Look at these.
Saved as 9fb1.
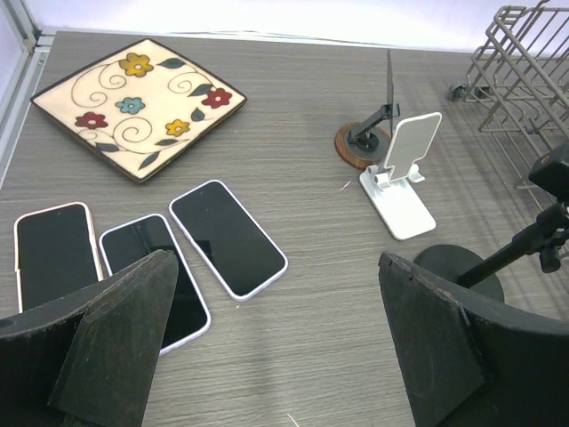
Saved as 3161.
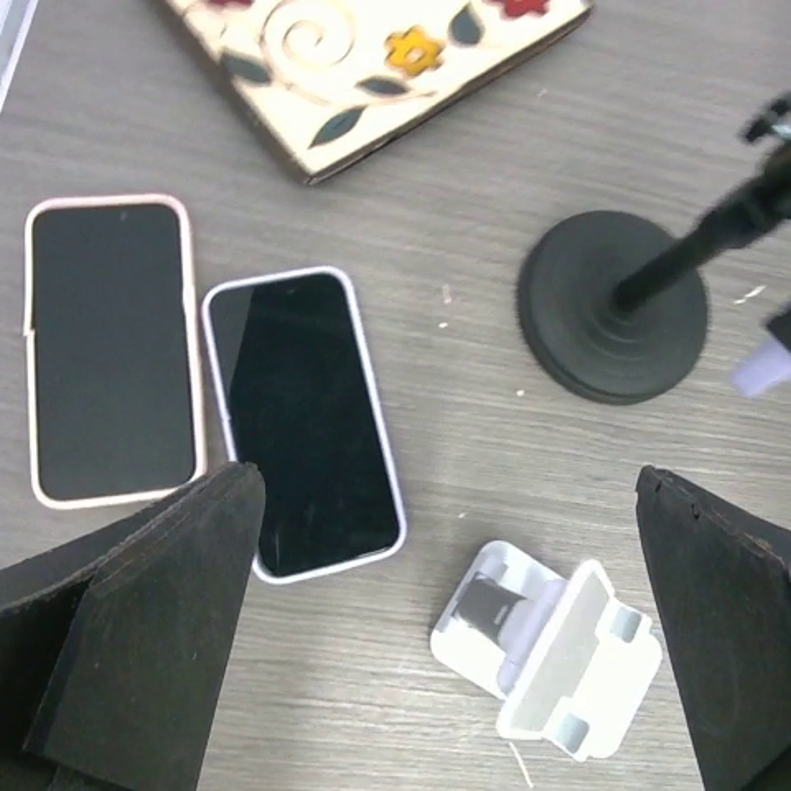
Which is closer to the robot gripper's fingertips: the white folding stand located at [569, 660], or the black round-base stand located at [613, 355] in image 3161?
The white folding stand
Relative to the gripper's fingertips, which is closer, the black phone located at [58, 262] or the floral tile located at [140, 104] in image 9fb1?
The black phone
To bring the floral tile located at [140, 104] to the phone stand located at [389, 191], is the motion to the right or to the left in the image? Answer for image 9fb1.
Right
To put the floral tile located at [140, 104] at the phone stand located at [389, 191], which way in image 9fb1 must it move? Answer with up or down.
Down
